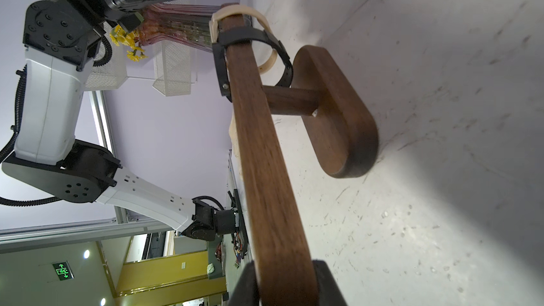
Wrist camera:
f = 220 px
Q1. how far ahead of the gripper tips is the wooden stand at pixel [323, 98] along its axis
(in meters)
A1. 0.098 meters

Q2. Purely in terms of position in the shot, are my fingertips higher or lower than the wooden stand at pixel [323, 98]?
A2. lower

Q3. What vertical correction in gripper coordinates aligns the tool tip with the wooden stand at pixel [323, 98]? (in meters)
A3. up: 0.048 meters

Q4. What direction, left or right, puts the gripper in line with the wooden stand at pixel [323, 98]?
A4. right

